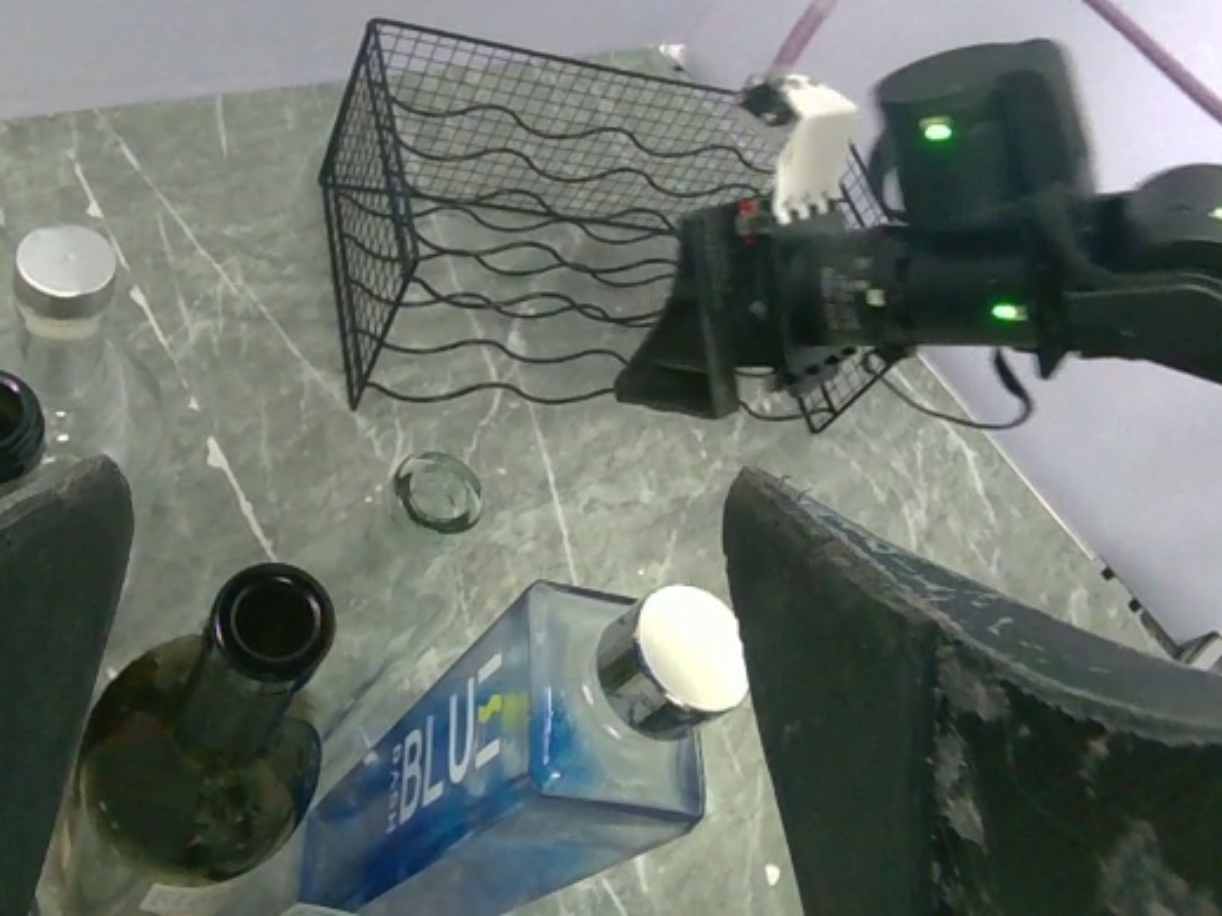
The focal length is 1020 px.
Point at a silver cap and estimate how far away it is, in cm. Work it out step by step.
Pixel: (67, 267)
Edges: (15, 273), (116, 273)
Span in pixels = 116 - 15 = 101 px
Physical span ≈ 3.2 cm
Distance from the camera = focal length · physical span / span in pixels = 1020 · 3.2 / 101 = 32.3 cm
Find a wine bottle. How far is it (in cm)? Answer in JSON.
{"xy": [198, 752], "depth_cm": 28.1}
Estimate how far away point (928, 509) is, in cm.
76.9
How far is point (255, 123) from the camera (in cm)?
75.7
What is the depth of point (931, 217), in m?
0.421
